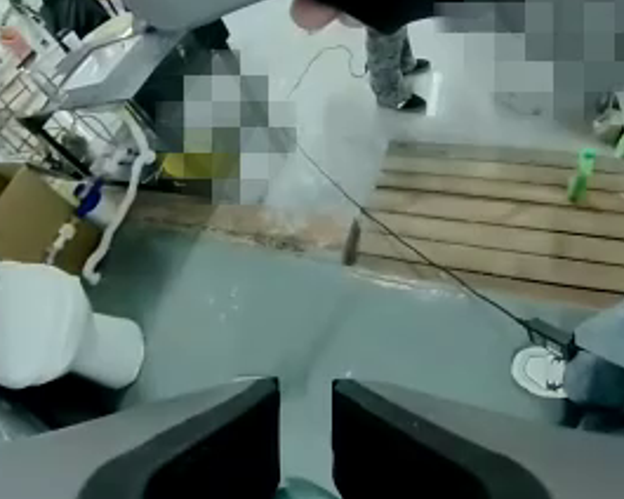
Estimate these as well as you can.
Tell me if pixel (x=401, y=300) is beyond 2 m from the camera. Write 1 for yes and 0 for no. 0
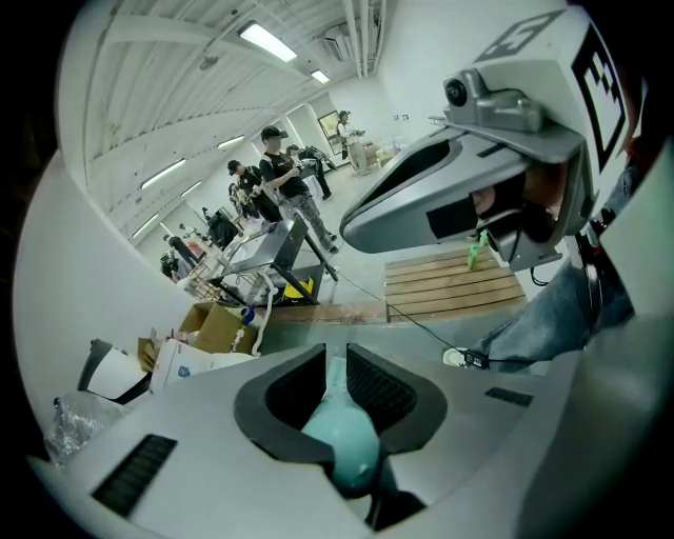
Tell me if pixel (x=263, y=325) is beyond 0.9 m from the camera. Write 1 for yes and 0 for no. 1
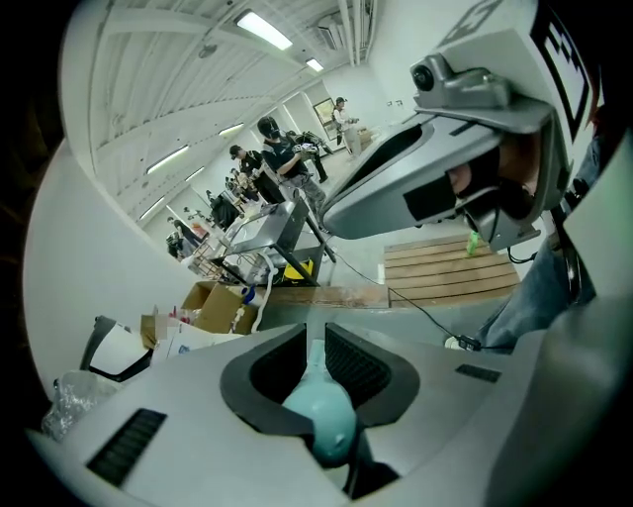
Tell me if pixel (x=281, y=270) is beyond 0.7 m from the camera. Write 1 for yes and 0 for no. 1
